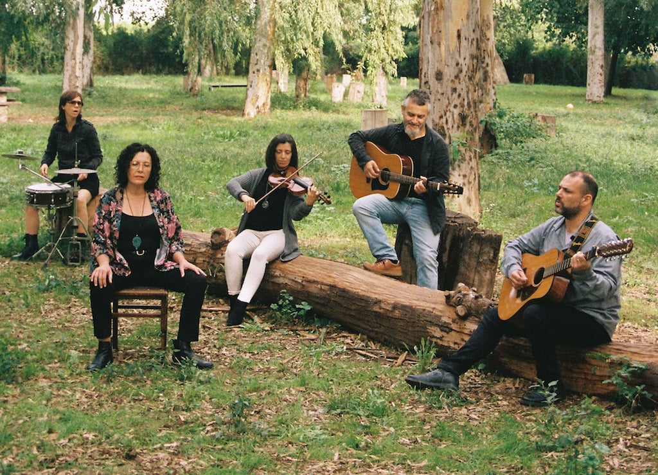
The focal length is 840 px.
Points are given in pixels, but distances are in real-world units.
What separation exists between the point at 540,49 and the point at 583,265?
42.1 m

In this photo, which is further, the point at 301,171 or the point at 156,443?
the point at 301,171

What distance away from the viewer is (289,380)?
19.1ft

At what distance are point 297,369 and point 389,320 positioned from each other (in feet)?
2.71

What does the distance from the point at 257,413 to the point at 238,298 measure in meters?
1.91

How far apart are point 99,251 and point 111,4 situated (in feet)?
11.0

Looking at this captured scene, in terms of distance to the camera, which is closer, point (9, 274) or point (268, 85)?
point (9, 274)

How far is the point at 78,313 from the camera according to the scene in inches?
282

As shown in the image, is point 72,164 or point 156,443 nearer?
point 156,443

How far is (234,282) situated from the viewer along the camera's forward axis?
23.5 feet

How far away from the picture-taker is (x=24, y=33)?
1029 inches

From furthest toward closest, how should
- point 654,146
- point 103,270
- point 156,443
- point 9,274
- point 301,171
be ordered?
point 654,146
point 301,171
point 9,274
point 103,270
point 156,443

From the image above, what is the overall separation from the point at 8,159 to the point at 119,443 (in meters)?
10.5

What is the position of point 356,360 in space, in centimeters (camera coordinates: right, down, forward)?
(20, 91, 624)

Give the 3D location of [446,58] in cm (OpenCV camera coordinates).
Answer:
(129, -195, 923)

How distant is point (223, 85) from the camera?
1239 inches

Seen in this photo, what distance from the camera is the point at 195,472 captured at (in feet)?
14.6

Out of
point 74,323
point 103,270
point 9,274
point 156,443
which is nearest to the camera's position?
point 156,443

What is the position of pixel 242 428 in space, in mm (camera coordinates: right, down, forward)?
(-503, 1110, 4910)

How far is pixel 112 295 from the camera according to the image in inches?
232

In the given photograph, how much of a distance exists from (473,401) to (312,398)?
1049mm

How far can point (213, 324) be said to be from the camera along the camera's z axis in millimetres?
7035

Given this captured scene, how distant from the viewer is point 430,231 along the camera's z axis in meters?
7.03
